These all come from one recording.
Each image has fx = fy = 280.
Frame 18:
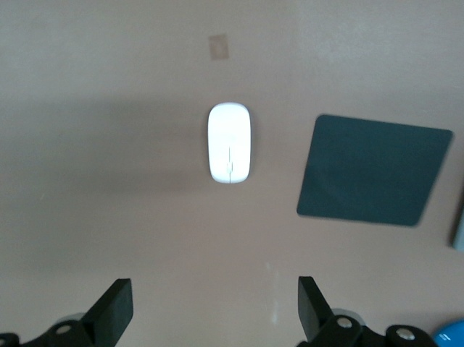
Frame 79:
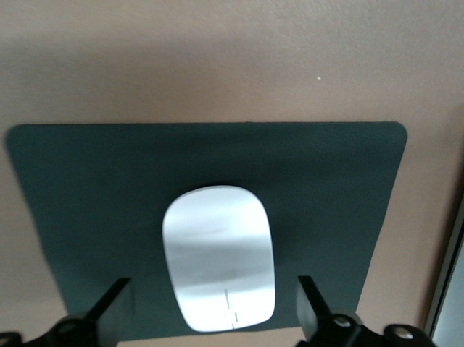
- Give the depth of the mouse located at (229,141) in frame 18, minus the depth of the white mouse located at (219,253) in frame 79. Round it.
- 24 centimetres
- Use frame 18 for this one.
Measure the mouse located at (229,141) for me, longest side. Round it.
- approximately 12 centimetres
